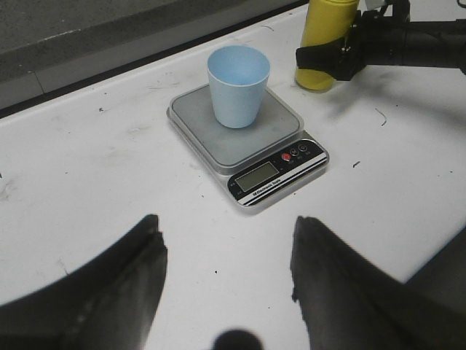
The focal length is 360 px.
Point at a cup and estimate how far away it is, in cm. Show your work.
Pixel: (238, 69)
Opposite edges: (238, 45), (238, 127)
Apparent size = 127 - 45 = 82 px
Actual size ≈ 10.1 cm
Depth = focal length * actual size / apparent size = 360 * 10.1 / 82 = 44.3 cm
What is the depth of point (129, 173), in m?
0.461
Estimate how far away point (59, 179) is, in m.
0.452
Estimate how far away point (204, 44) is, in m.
0.647
